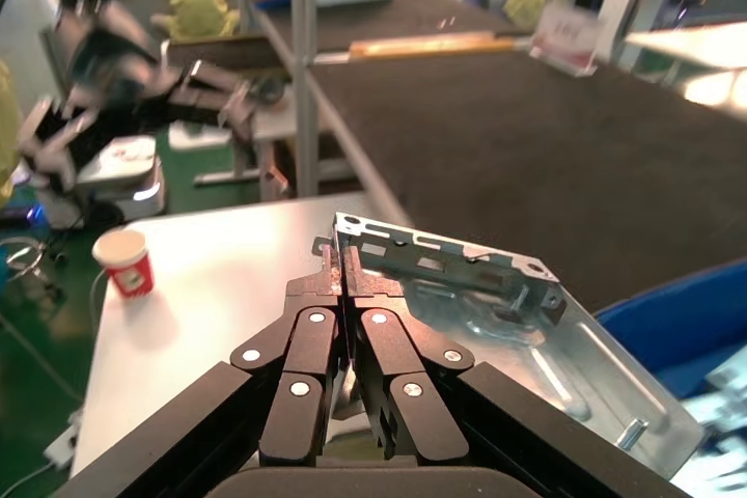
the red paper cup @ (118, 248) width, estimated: 2.5 inches.
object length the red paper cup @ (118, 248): 4.1 inches.
